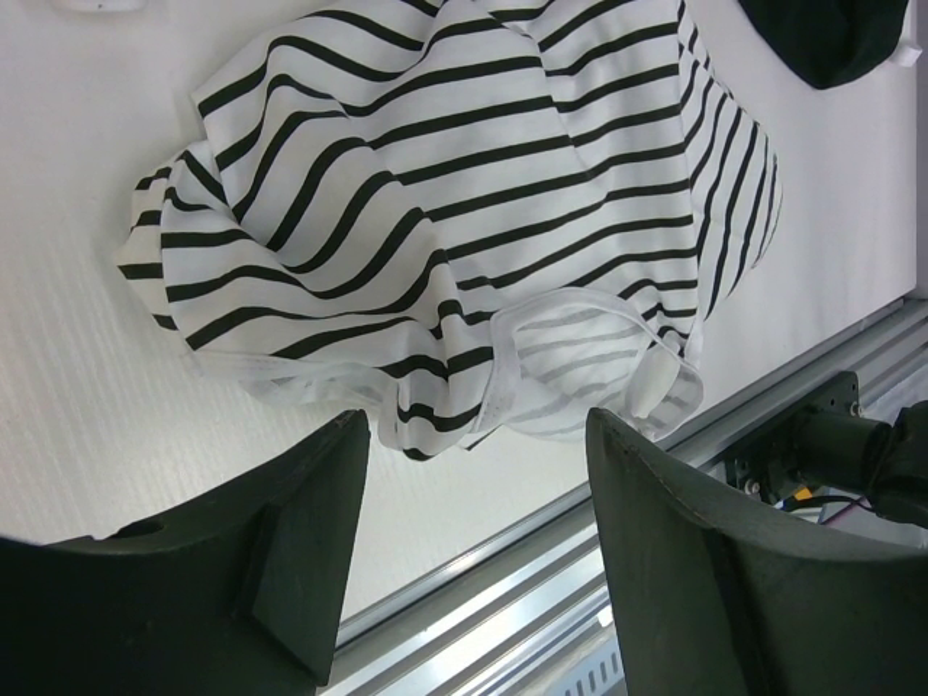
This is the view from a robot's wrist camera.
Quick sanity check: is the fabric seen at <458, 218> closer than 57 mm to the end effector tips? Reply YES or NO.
NO
